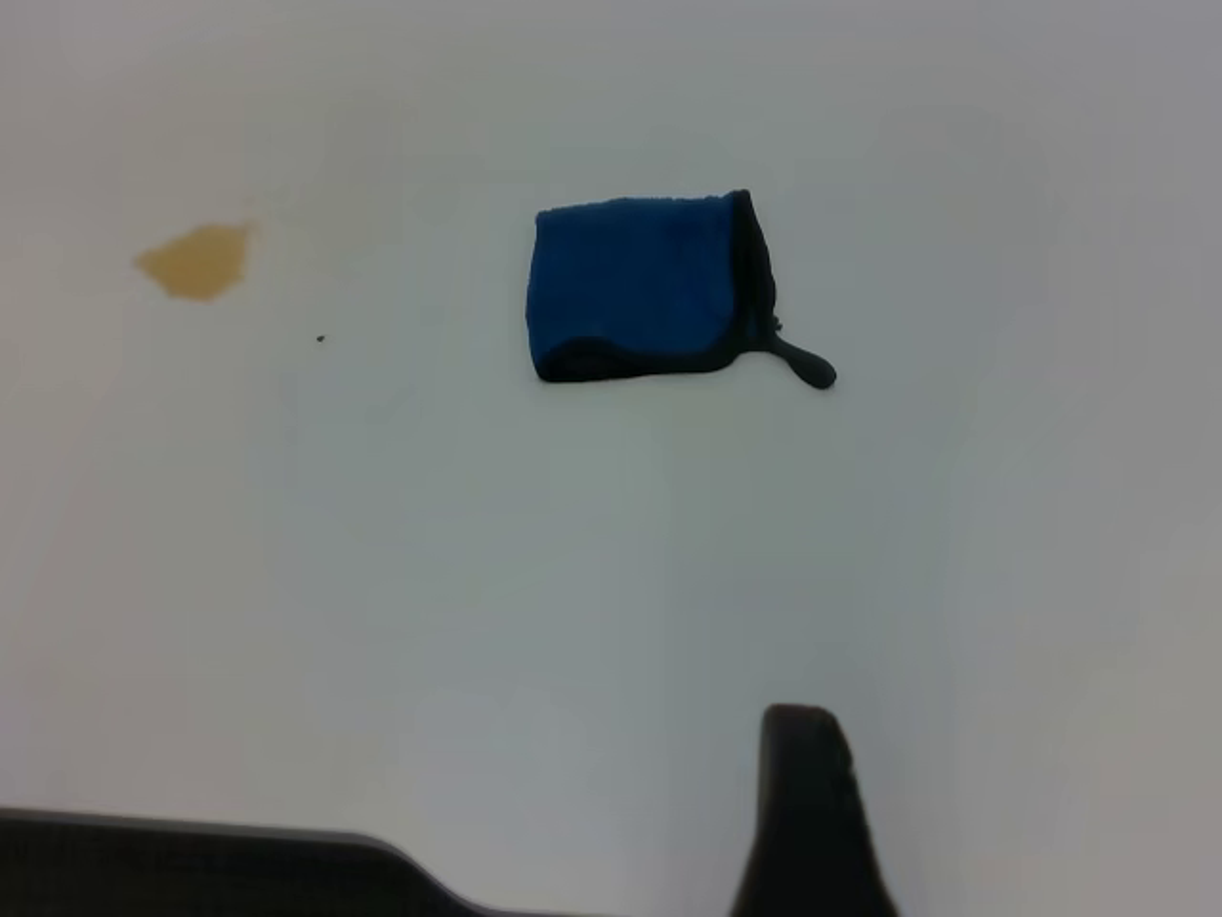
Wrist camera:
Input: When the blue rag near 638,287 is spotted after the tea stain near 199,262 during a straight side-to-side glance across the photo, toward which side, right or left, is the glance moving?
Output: right
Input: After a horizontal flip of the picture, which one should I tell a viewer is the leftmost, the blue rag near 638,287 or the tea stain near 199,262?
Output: the blue rag
